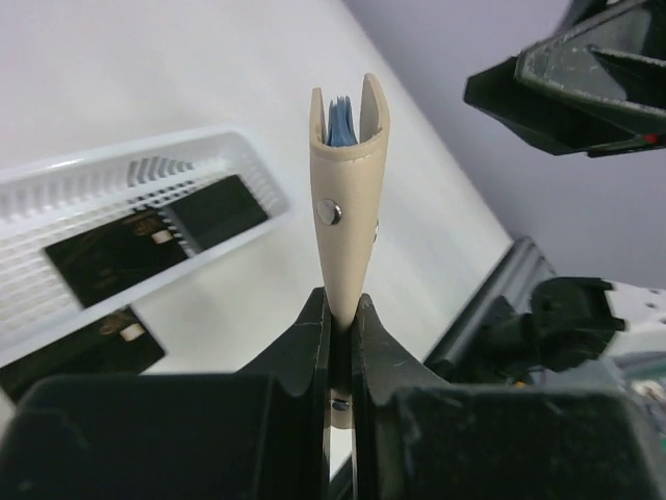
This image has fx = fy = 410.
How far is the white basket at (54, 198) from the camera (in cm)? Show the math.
Physical size ≈ 10.9 cm
Edges: (80, 153), (148, 292)
Size in the image = √((148 − 80)² + (292 − 153)²) = 155 px
Depth = focal length × physical size ÷ size in the image = 410 × 10.9 ÷ 155 = 28.8 cm
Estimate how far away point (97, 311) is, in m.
0.275
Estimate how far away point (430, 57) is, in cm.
71.6
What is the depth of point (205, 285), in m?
0.332
